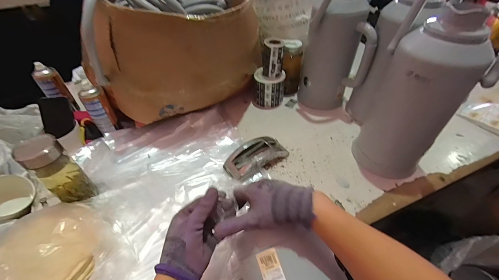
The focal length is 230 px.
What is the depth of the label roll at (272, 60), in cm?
78.4
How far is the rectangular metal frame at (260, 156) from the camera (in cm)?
66.1
